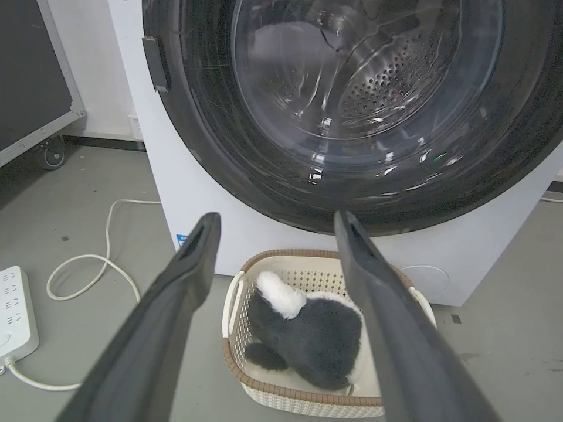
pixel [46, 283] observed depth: 26.0 inches
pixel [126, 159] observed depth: 43.3 inches
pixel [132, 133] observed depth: 43.6 inches
